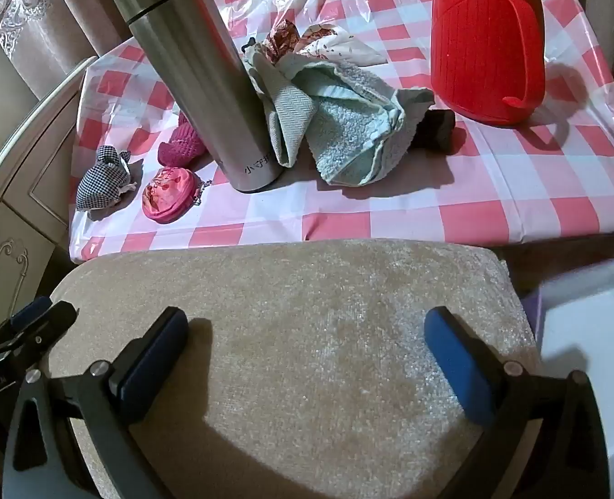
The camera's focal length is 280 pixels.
What is the depth separation between pixel (241,406) and pixel (191,143), the farther of the two?
A) 0.200 metres
B) 0.386 metres
-> A) 0.200 metres
Can you tell how far pixel (401,4) is from the camera?
A) 1.604 metres
B) 0.377 metres
C) 0.777 metres
D) 0.182 metres
-> B) 0.377 metres
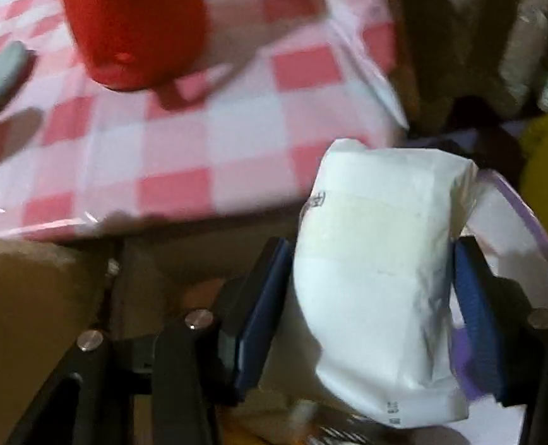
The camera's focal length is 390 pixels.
Can you tell how far pixel (199,34) is from the camera?
A) 0.314 metres
B) 0.163 metres
-> A) 0.314 metres
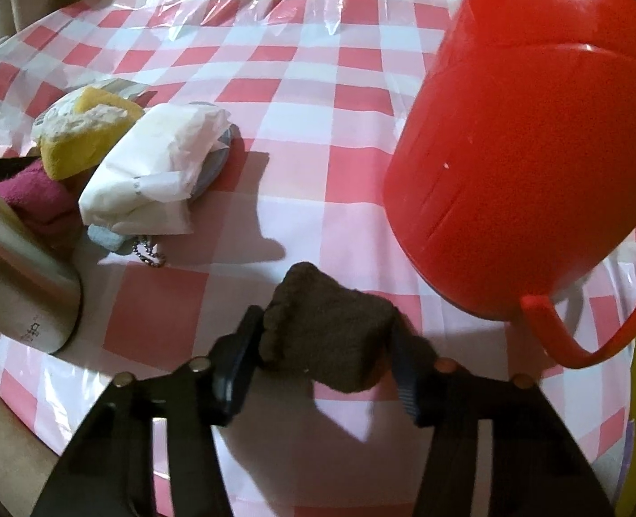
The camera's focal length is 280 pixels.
Can you tell how far pixel (364,99) is from the camera?
A) 1.077 metres
B) 2.352 metres
C) 0.226 metres
D) 0.493 metres
-> C) 0.226 metres
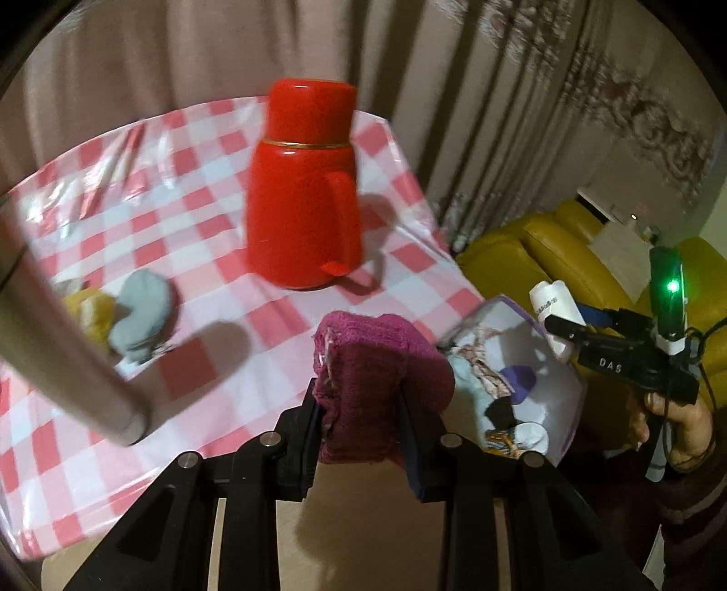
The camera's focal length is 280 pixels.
Can you tell how far pixel (352,173) is from the camera?
A) 0.373 metres
B) 0.159 metres
C) 0.244 metres
-> C) 0.244 metres
